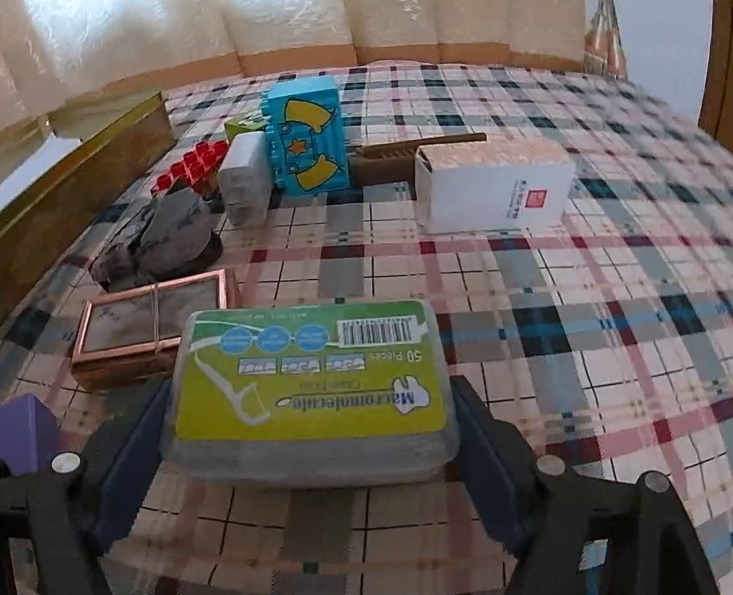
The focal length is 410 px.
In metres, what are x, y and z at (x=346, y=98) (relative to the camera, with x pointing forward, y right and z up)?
(0.356, -0.014, 0.189)

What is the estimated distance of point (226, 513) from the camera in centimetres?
10.9

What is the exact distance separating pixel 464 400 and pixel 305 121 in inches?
6.58

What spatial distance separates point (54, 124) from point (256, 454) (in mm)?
454

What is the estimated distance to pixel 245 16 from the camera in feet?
1.272

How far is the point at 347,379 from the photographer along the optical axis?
4.16 inches

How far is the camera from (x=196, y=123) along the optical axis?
1.137 feet

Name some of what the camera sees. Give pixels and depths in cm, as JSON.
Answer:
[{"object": "floss box", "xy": [311, 378], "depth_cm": 10.5}, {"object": "plaid cloth", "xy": [633, 345], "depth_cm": 14.6}]

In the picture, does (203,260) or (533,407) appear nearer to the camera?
(533,407)

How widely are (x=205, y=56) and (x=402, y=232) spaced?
410 millimetres

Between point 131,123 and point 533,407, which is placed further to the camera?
point 131,123

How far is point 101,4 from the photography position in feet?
1.167

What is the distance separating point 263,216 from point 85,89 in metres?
0.471

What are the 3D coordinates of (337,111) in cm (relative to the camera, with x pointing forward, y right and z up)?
(20.2, -1.3, 9.9)

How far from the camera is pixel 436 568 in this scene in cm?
9.6

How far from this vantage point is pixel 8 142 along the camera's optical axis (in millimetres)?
280

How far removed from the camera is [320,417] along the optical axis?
98 mm

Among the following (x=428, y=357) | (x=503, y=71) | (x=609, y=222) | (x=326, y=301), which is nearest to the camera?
(x=428, y=357)
